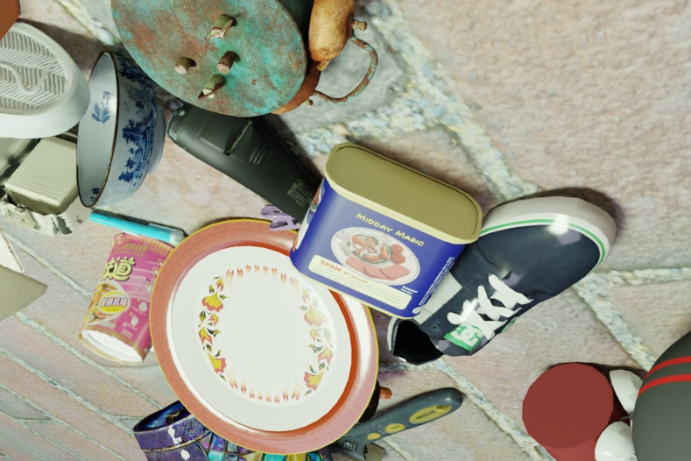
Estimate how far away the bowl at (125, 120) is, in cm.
58.6
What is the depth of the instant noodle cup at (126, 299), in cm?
81.8
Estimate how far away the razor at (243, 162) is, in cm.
60.2
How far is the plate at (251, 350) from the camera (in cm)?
74.4
